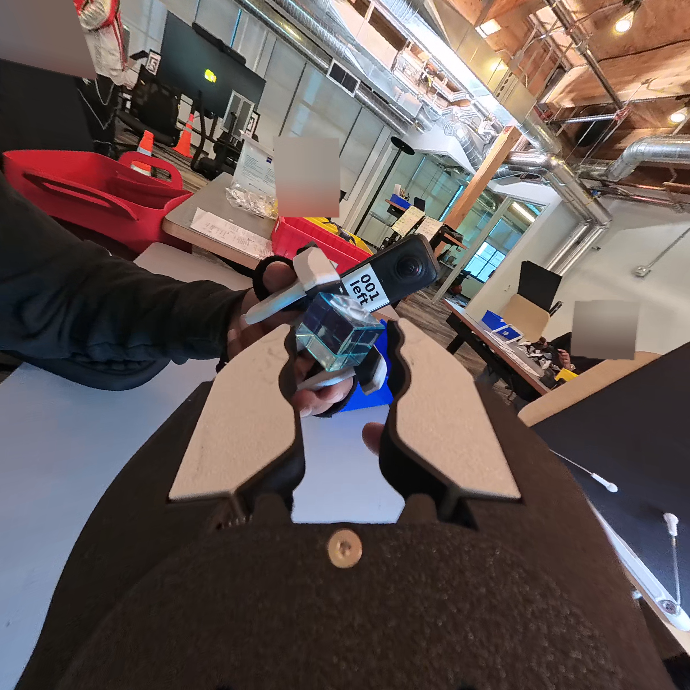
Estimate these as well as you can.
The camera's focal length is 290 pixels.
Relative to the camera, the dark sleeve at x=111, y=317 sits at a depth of 0.286 meters.
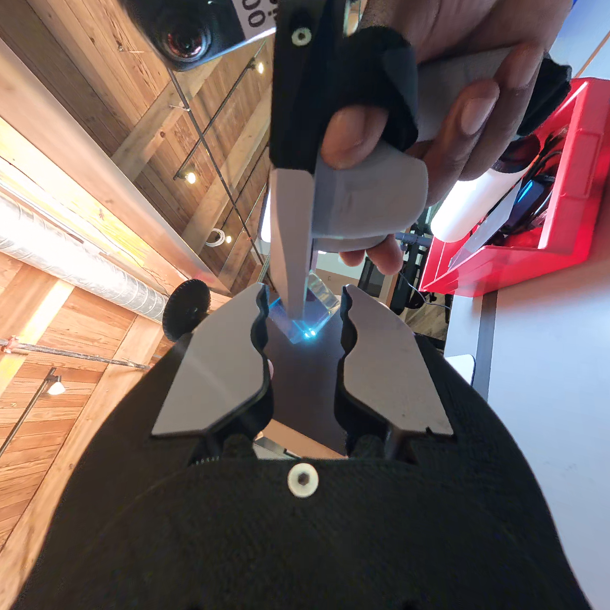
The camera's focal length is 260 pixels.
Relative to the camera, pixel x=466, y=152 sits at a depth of 0.113 meters.
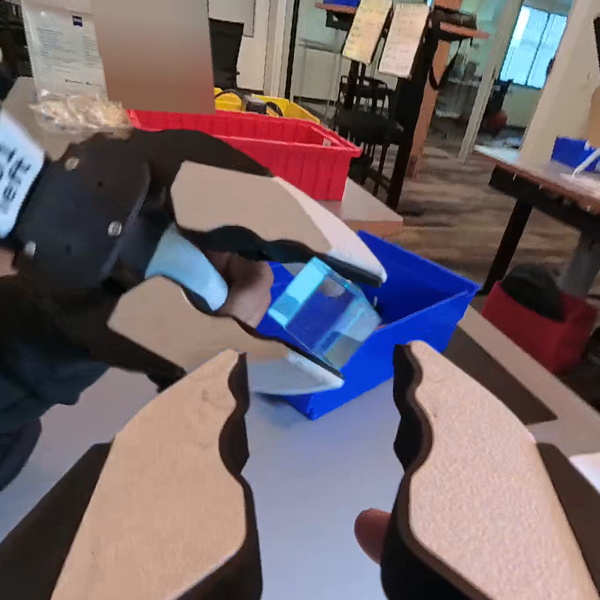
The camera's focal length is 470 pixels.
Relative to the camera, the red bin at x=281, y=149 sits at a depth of 0.940 meters.
